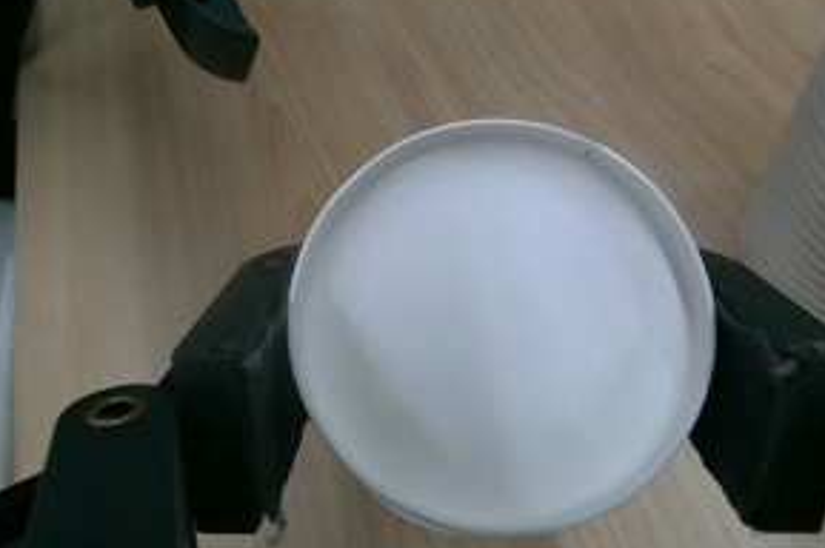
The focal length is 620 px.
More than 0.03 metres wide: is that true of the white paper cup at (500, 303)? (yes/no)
Yes.

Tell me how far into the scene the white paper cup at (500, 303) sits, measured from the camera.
That's 8.1 centimetres.

